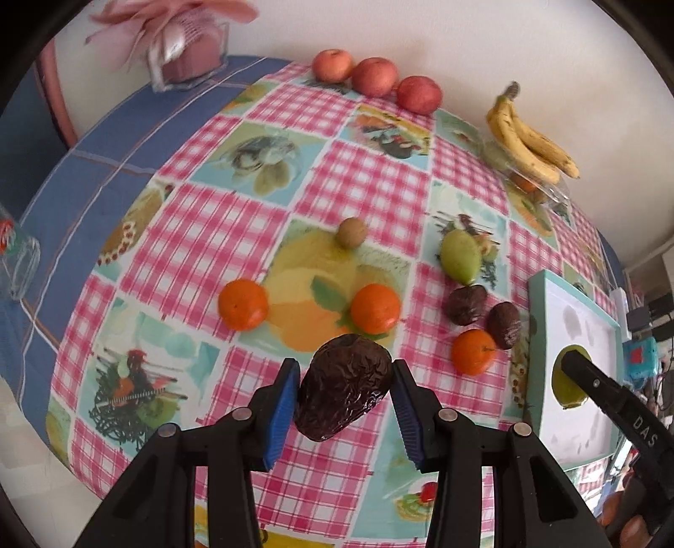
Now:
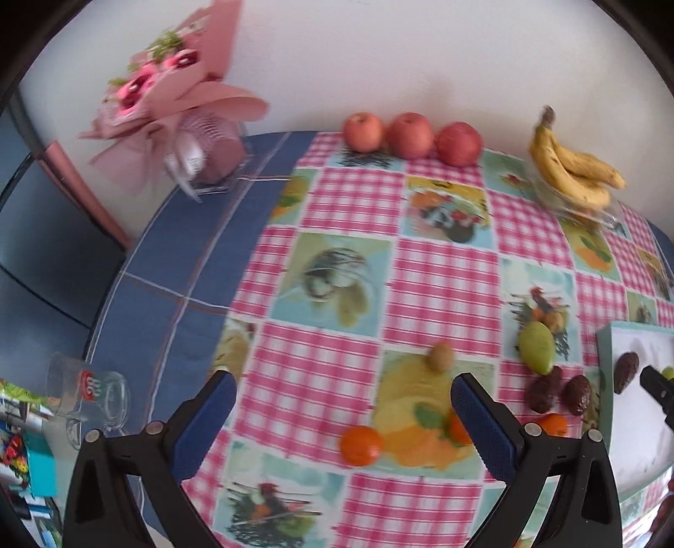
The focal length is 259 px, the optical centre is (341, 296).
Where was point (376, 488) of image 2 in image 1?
[252, 371]
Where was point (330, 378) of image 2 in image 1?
[230, 236]
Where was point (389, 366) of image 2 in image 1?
[294, 234]
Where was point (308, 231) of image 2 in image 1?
[252, 121]
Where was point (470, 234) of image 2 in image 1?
[406, 155]
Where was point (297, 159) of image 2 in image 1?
[264, 75]
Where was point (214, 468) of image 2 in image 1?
[90, 330]
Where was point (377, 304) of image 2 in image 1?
[297, 182]
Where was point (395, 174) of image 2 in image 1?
[349, 100]
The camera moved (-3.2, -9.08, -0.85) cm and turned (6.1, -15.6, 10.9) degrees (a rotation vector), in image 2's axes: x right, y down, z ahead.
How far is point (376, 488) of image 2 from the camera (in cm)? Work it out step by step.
In image 1: (252, 371)
Lens distortion: too large to triangulate
Depth by eye ≈ 18.1 cm
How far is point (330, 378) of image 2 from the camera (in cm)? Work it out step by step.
In image 1: (230, 236)
Lens distortion: too large to triangulate
Depth by eye ≈ 23.2 cm
